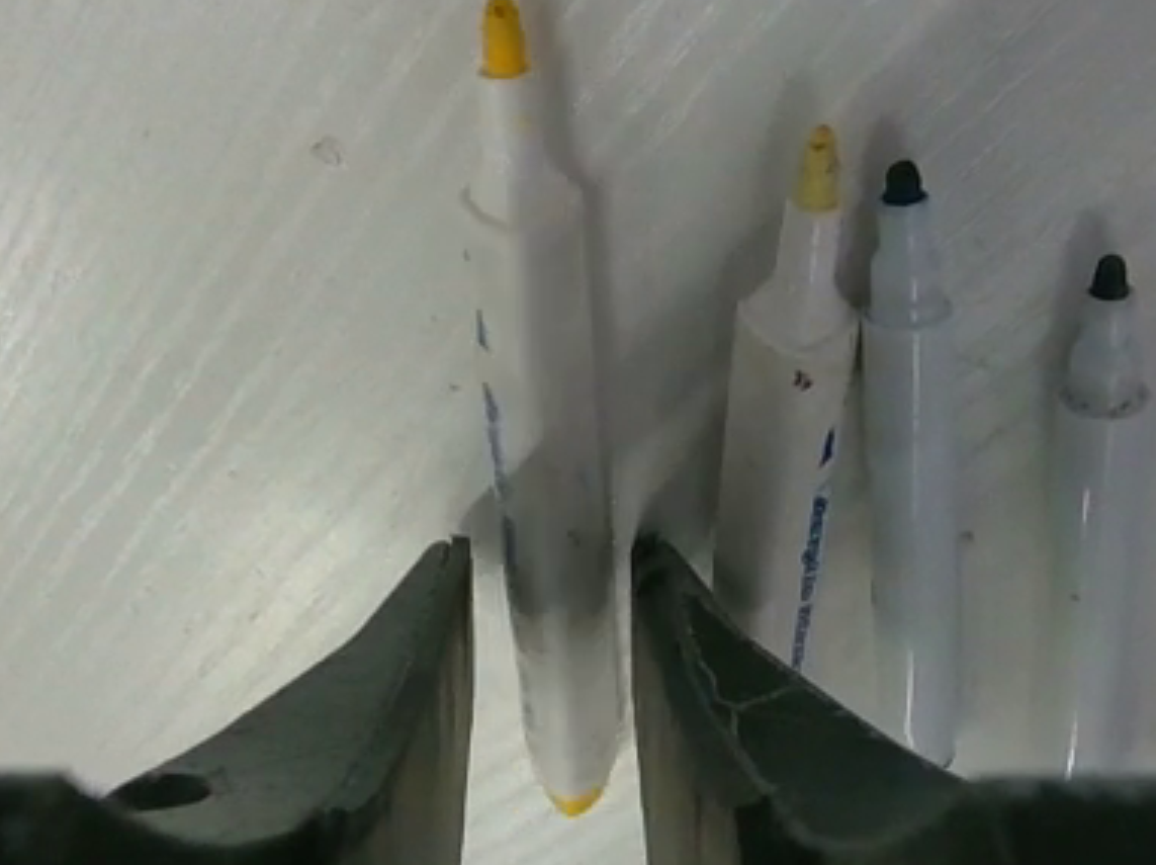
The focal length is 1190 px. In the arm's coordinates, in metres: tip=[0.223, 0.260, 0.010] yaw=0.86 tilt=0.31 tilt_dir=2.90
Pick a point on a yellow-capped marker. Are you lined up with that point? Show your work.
Yellow-capped marker: pixel (502, 40)
Spot straight below the gripper: (552, 556)
Offset right in the image ~ -0.004 m
Offset up in the image ~ 0.066 m
Image right, in the arm's axes = (cos(yaw), sin(yaw)) = (cos(0.86), sin(0.86)) = (0.652, 0.758)
Image up, in the arm's axes = (-sin(yaw), cos(yaw)) = (-0.758, 0.652)
Move = offset right * image right + offset up * image up = -0.004 * (0.652, 0.758) + 0.066 * (-0.758, 0.652) = (-0.053, 0.040) m
Goal = tip + move = (0.223, 0.260) + (-0.053, 0.040) = (0.170, 0.300) m
Length of the move = sqrt((-0.053)**2 + 0.040**2) = 0.066 m
Lined up (within 0.02 m)? 0.066 >= 0.02, so no
